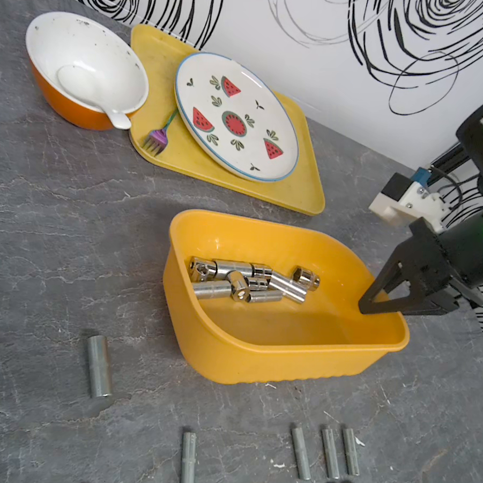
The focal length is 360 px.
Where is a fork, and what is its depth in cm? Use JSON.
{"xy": [157, 140], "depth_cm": 43.2}
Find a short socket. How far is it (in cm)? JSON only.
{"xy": [239, 285], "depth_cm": 39.1}
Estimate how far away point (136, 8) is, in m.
0.501
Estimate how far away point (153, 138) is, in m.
0.430
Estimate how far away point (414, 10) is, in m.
0.552
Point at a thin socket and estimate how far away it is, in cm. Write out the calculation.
Location: (96, 344)
Endpoints: (96, 336), (102, 396)
Size in the image = √((102 - 96)² + (396 - 336)²) = 60 px
Physical size ≈ 4.7 cm
Distance from the camera = focal length × physical size / size in the image = 360 × 4.7 / 60 = 28.2 cm
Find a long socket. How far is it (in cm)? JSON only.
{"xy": [189, 440], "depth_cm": 31.6}
